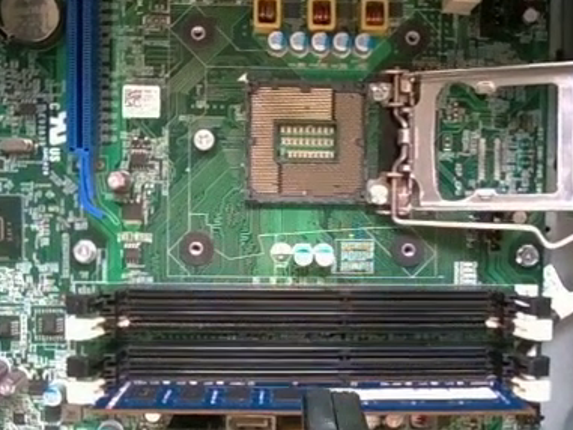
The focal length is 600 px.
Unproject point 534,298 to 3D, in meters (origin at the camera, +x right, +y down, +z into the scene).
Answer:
(0.082, 0.028, 0.196)

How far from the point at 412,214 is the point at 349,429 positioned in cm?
9.8

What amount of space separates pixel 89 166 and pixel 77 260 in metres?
0.04

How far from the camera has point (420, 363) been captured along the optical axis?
0.682 feet

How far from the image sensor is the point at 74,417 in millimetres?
209

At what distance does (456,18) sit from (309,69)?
0.06 metres

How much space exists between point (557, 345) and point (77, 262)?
18.1cm

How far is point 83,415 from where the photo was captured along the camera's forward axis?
0.21m

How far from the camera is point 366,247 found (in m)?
0.21

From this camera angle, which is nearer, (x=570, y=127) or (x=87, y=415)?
(x=570, y=127)

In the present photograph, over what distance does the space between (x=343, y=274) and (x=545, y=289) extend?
0.08 meters

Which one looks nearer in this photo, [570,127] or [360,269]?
[570,127]

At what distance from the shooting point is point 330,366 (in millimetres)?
207

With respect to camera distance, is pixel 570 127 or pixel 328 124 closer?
pixel 570 127

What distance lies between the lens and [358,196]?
0.21m

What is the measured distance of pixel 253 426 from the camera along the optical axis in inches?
8.02

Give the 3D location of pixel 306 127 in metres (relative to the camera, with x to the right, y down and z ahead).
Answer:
(0.007, -0.031, 0.210)

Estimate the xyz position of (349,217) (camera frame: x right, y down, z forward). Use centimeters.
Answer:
(2.2, 0.1, 21.2)

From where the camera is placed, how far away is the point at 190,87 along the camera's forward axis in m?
0.21

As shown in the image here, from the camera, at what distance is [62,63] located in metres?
0.21

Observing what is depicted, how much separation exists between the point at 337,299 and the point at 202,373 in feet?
0.18
